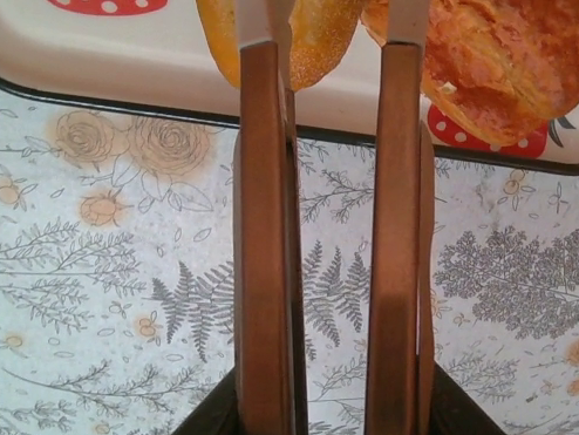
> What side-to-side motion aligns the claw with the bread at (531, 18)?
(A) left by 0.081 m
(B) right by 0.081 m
(B)
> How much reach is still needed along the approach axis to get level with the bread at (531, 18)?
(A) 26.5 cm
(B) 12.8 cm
(B)
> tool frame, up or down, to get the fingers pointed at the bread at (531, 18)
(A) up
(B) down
(A)
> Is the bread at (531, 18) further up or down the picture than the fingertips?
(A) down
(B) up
(B)
